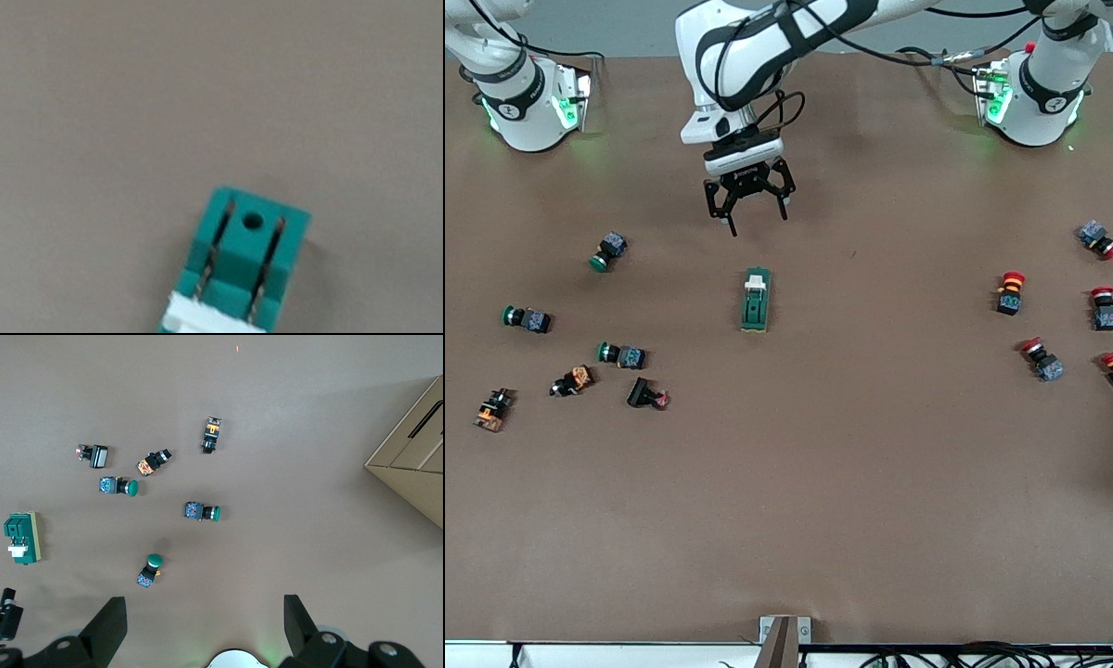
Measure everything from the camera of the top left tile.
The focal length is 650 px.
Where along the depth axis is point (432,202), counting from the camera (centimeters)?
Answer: 34.0cm or so.
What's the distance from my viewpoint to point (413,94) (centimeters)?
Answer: I'd estimate 38.3cm.
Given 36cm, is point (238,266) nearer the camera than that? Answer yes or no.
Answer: Yes.
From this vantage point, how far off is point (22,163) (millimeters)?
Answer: Depth: 335mm.
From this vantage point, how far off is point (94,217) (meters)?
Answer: 0.319m or so.
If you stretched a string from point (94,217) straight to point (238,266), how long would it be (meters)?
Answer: 0.092m
